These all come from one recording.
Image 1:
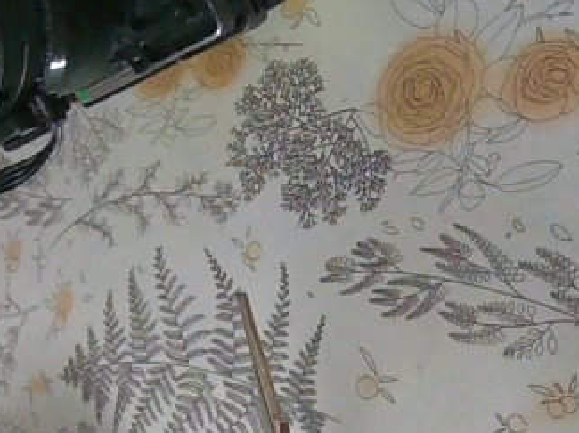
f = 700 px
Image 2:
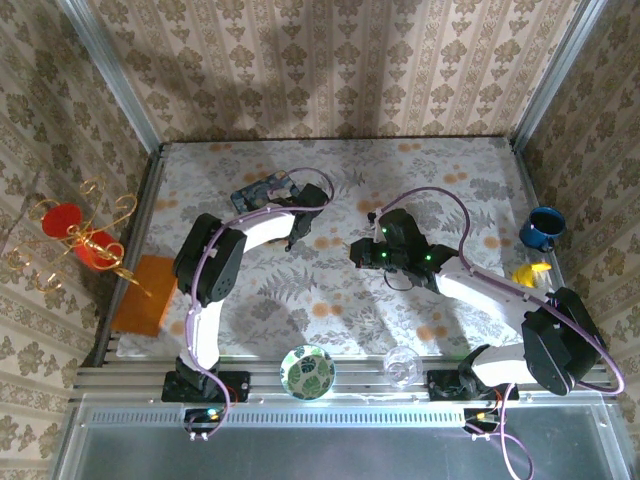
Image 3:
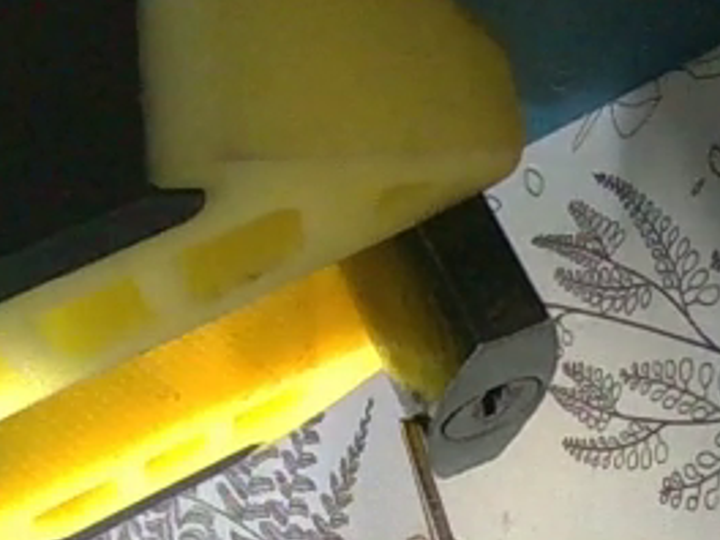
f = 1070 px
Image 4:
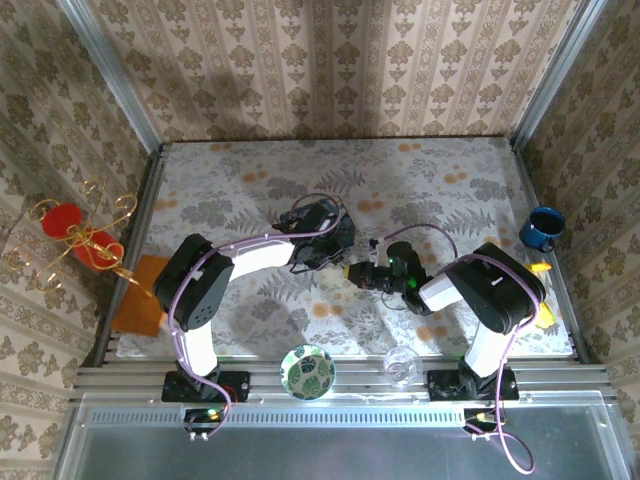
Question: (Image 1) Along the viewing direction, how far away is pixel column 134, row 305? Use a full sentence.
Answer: The camera sees pixel column 134, row 305 at a depth of 0.316m.

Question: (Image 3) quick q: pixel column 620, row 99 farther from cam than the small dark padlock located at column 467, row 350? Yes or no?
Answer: yes

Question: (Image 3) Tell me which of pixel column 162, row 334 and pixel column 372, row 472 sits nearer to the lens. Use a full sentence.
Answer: Comparing pixel column 162, row 334 with pixel column 372, row 472, the nearer to the camera is pixel column 162, row 334.

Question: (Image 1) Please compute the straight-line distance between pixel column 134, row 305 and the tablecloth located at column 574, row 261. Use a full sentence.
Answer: The straight-line distance between pixel column 134, row 305 and the tablecloth located at column 574, row 261 is 0.194m.

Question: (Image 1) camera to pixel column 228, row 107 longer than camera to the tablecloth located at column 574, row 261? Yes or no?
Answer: yes

